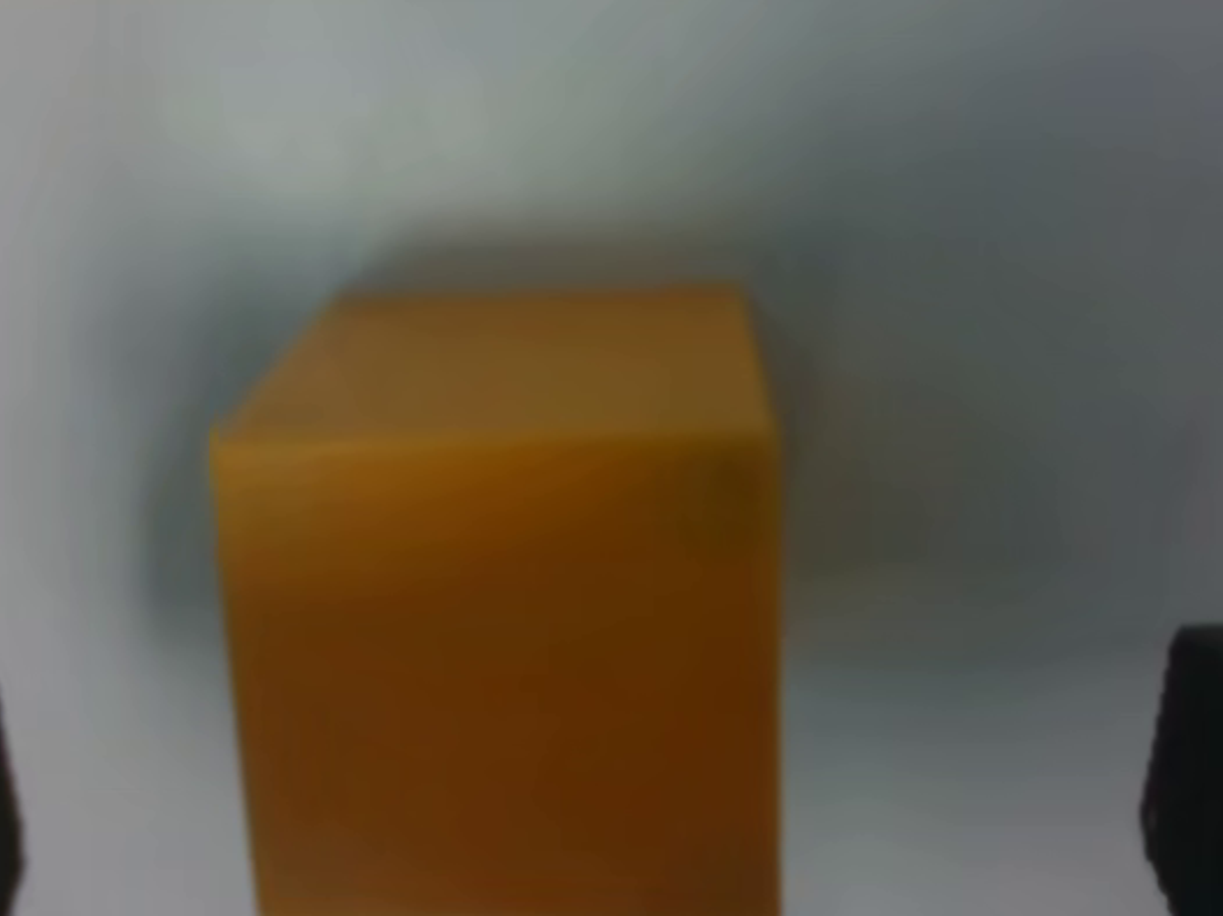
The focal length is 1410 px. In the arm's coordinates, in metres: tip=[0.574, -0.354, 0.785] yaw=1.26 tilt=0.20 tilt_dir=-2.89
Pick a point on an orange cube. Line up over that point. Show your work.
Orange cube: pixel (505, 594)
Where the gripper would land: (550, 712)
Offset right in the image ≈ -0.002 m
Offset up in the image ≈ 0.019 m
Image right, in the arm's axes = (cos(yaw), sin(yaw)) = (cos(1.26), sin(1.26)) = (0.306, 0.952)
Image up, in the arm's axes = (-sin(yaw), cos(yaw)) = (-0.952, 0.306)
Move = offset right × image right + offset up × image up = -0.002 × (0.306, 0.952) + 0.019 × (-0.952, 0.306) = (-0.019, 0.004) m
New position = tip + move = (0.574, -0.354) + (-0.019, 0.004) = (0.555, -0.350) m
Distance to move = √((-0.019)² + 0.004²) = 0.019 m
Lined up already (within 0.02 m)? 0.019 < 0.02, so yes
